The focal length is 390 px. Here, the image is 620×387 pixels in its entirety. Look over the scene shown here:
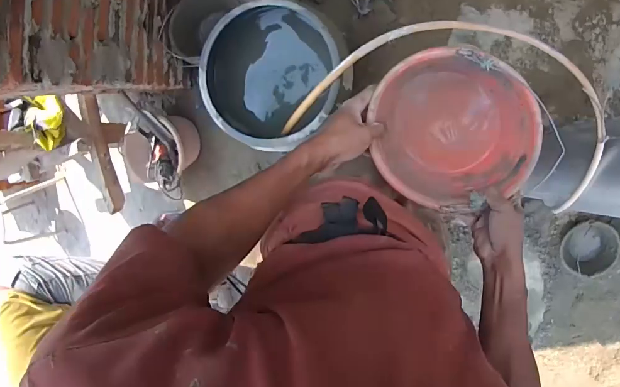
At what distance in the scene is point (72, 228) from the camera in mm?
1686

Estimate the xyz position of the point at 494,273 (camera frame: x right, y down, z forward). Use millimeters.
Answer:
(238, 113, 463)

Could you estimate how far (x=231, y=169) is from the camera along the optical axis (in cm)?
149.5

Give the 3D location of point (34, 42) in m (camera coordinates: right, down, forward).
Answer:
(-0.515, -0.243, 0.533)

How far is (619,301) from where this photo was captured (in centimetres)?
114.9

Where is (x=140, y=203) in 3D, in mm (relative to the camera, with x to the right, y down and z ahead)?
(-716, 62, 1529)

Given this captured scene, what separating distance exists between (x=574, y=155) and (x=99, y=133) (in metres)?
1.496

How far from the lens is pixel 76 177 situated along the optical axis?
1.586m

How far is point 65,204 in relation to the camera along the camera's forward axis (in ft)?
5.460

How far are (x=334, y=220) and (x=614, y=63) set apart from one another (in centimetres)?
137.4

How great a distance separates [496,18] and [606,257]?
1.016 metres

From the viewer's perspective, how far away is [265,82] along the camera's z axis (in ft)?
3.492

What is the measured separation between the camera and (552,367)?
4.802ft

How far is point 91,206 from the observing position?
5.263 ft

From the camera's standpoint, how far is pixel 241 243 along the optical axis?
16.61 inches
